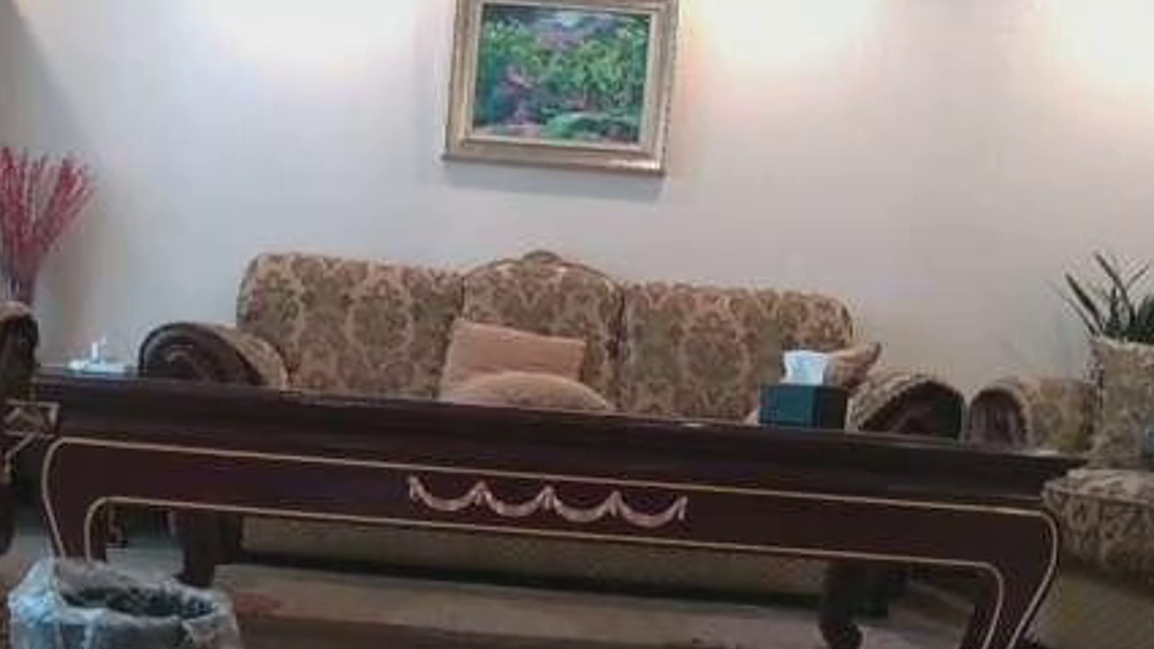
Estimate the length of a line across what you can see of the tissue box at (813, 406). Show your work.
True size ≈ 16.6 cm
Edge pixels: (760, 403), (845, 408)
Apparent size = √((845 - 760)² + (408 - 403)²) = 85 px
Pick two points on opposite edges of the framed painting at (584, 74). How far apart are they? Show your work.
True size ≈ 78.6 cm
Edge pixels: (453, 66), (673, 81)
Apparent size = √((673 - 453)² + (81 - 66)²) = 221 px
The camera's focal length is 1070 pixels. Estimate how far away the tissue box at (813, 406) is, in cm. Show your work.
Depth = focal length × true size / apparent size = 1070 × 16.6 / 85 = 209.0 cm
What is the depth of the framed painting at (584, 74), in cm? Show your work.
Depth = focal length × true size / apparent size = 1070 × 78.6 / 221 = 380.6 cm
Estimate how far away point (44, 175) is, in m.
3.834
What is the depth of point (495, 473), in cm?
174.7
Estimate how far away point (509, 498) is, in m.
1.751
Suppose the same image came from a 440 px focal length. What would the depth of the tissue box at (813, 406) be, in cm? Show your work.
Depth = focal length × true size / apparent size = 440 × 16.6 / 85 = 85.9 cm
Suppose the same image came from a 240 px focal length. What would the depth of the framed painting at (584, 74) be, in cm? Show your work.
Depth = focal length × true size / apparent size = 240 × 78.6 / 221 = 85.4 cm
